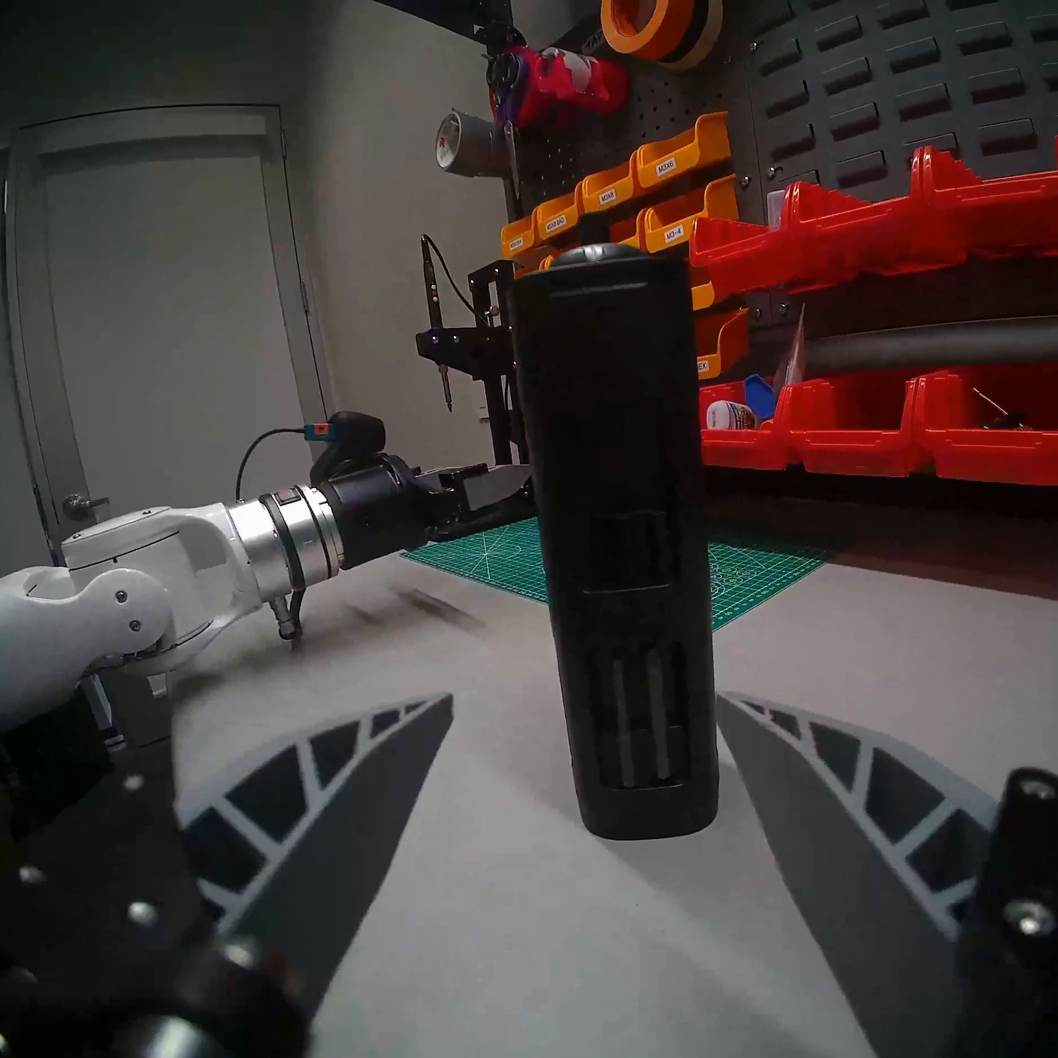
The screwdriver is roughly 52 millimetres across.
